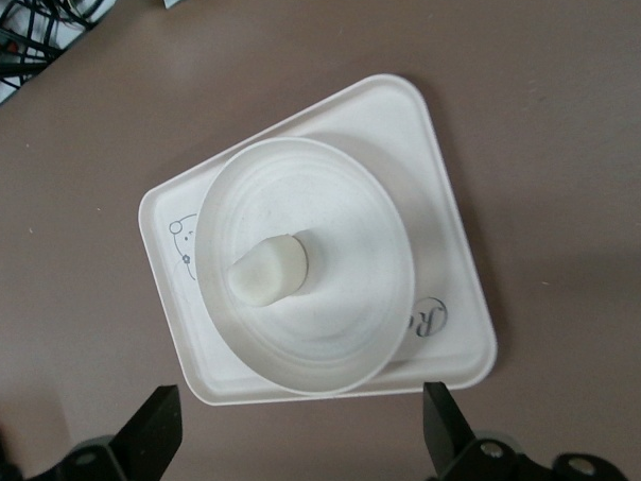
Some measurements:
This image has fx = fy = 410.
Operator: Which is the far one, pixel (116, 129) or pixel (609, 1)?
Robot: pixel (116, 129)
Operator: Give me the depth of pixel (115, 28). [inches]
Robot: 16.2
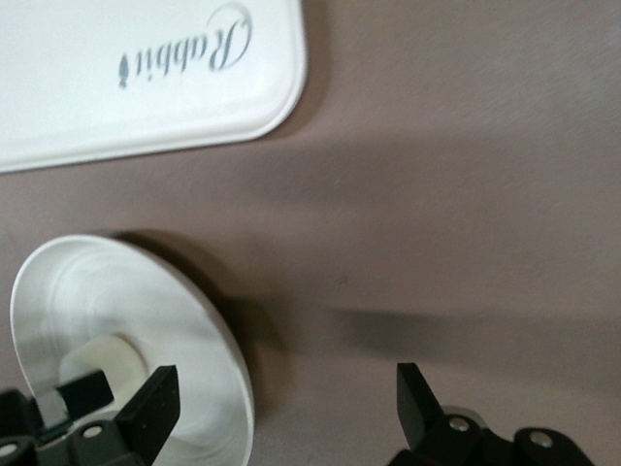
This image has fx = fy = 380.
Operator: Which is the far one, pixel (571, 196) or pixel (136, 242)?
Robot: pixel (136, 242)
Operator: Give me the depth of pixel (526, 189). [inches]
Robot: 6.1
